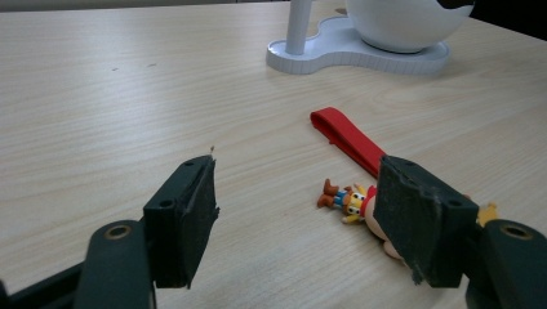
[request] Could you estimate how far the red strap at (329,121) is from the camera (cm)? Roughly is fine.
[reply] About 20 centimetres.
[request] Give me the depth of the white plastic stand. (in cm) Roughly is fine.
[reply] About 32 centimetres.
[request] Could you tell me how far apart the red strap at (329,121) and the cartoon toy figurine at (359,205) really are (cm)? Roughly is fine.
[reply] About 7 centimetres.
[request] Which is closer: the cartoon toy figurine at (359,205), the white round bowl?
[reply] The cartoon toy figurine.
